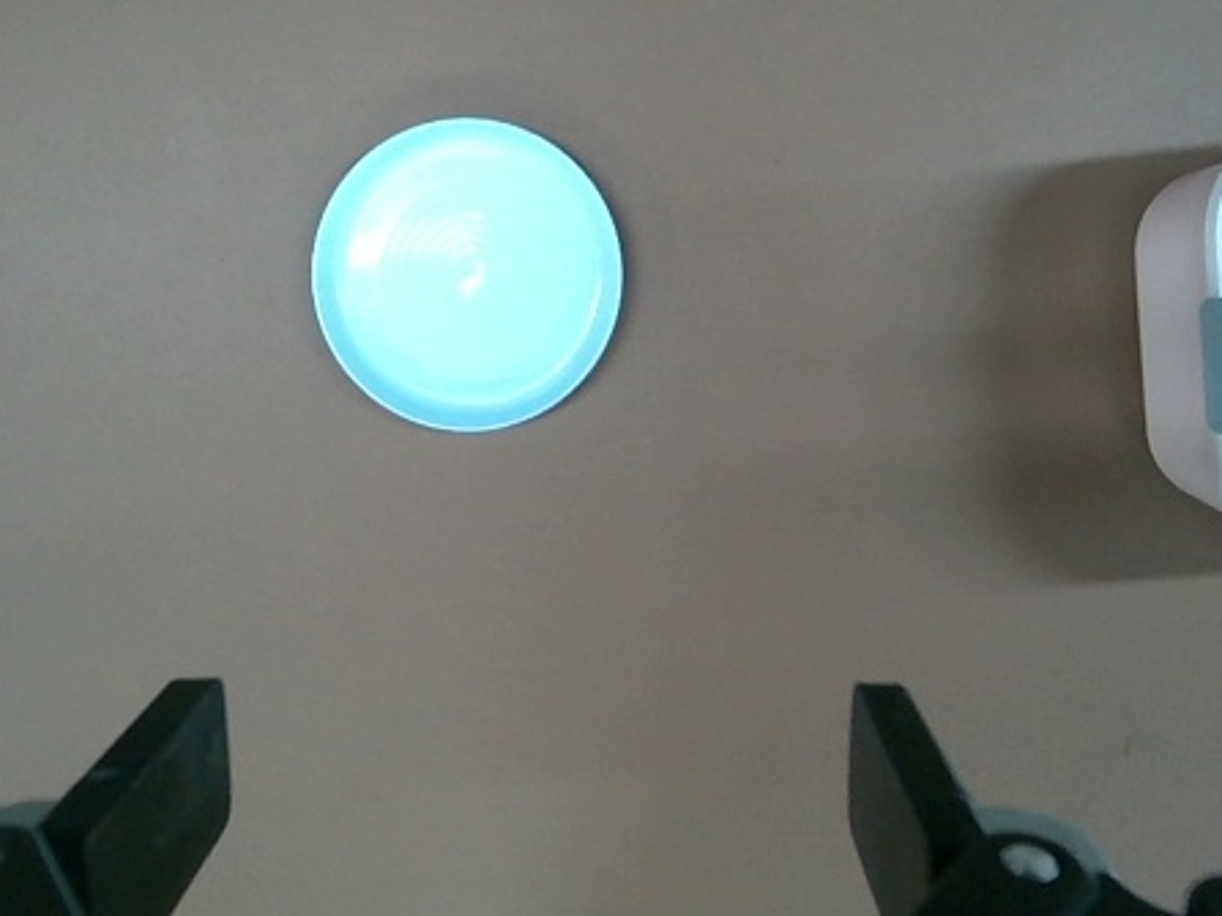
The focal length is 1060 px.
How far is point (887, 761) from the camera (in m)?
0.13
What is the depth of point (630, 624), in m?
0.66
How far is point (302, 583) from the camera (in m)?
0.66
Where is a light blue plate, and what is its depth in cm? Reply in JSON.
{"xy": [466, 263], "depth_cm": 64.0}
